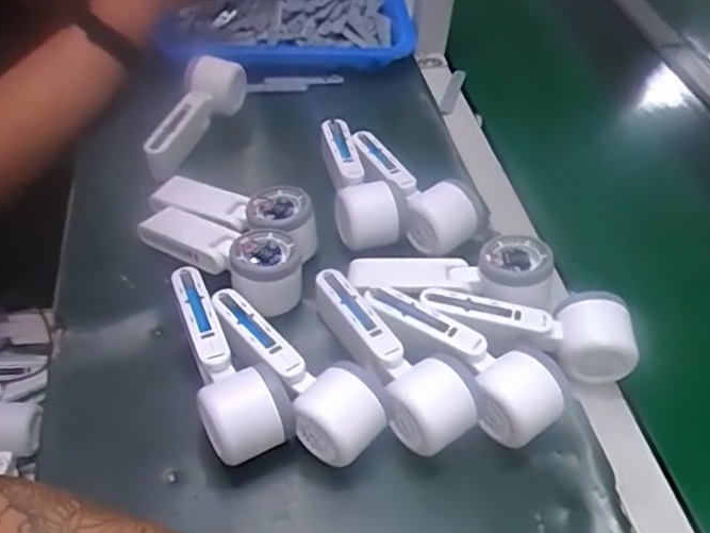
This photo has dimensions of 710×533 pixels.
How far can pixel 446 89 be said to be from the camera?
79.4 centimetres

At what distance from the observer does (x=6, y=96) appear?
659mm

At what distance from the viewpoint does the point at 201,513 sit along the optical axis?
457 millimetres

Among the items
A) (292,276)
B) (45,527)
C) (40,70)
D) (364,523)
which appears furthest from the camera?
(40,70)

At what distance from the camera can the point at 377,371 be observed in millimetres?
497

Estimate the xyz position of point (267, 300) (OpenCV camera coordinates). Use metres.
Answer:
(-0.070, 0.027, 0.543)

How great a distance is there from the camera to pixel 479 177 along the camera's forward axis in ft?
2.72

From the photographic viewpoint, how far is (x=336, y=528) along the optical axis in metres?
0.45

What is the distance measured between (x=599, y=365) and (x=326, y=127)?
34.5 centimetres

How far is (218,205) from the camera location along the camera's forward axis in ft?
2.01

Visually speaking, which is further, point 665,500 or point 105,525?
point 665,500

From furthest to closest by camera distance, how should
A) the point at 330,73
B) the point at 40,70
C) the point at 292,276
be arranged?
the point at 330,73 > the point at 40,70 > the point at 292,276

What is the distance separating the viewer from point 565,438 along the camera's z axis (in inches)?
19.77

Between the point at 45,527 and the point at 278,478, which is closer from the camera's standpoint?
the point at 45,527

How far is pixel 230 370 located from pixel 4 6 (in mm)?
688

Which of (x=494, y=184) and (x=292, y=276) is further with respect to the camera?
(x=494, y=184)

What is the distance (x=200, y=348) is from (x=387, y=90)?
1.477ft

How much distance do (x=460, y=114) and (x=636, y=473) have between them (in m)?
0.45

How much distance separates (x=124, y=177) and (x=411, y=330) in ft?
1.04

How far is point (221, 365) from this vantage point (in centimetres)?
48.6

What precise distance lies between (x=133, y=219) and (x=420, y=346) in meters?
0.29

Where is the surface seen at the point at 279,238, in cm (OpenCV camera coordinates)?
(-6.2, -2.3, 56.0)

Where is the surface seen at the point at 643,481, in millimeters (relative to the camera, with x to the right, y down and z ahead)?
(207, 154, 491)
